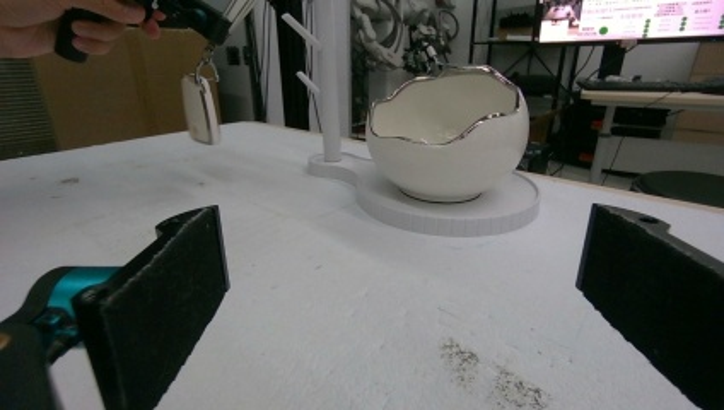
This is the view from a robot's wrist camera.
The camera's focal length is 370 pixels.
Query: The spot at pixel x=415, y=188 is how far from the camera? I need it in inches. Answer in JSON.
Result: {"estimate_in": 11.8}
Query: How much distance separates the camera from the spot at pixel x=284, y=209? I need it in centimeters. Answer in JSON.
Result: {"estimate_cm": 33.8}
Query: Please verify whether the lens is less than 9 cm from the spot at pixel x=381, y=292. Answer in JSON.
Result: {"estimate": false}
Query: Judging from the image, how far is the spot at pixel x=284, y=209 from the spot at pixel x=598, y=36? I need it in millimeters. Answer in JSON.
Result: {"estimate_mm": 1557}
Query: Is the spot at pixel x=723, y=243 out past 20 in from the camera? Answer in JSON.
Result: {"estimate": false}
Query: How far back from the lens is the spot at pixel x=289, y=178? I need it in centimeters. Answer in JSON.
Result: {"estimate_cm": 42.1}
